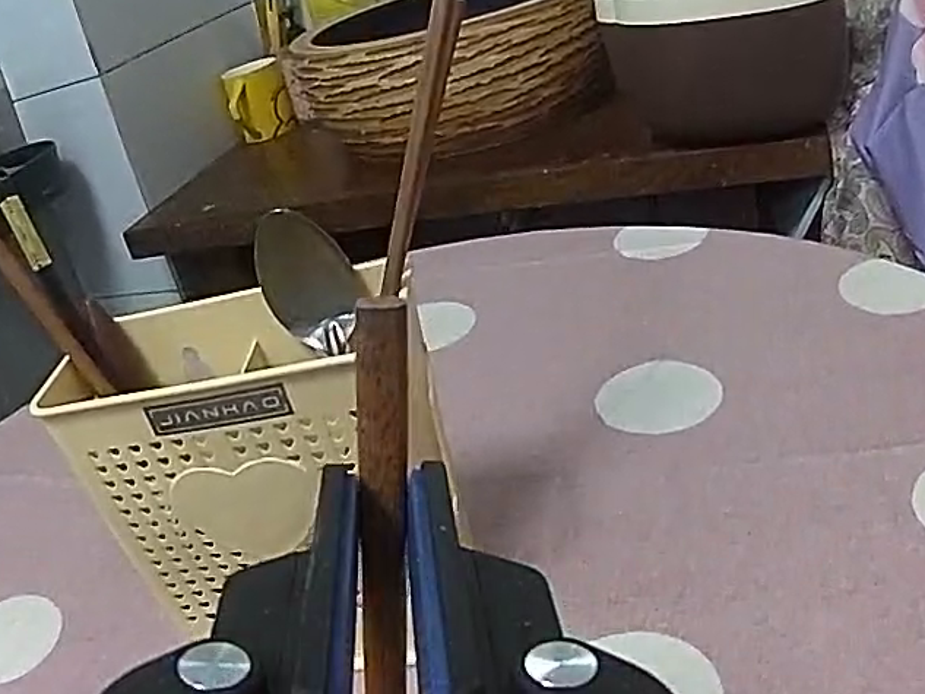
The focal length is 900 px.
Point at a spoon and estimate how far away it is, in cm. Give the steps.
Location: (309, 285)
Opposite edges: (269, 306), (345, 256)
Span in pixels = √((345 - 269)² + (306 - 256)²) = 91 px
Real span ≈ 3.6 cm
Distance = focal length × real span / span in pixels = 900 × 3.6 / 91 = 35.6 cm
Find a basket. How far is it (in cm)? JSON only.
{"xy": [203, 477], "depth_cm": 31.3}
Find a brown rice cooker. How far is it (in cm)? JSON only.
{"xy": [724, 28], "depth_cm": 69.4}
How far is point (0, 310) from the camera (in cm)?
106.7
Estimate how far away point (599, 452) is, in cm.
44.5
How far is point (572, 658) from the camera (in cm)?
7.7
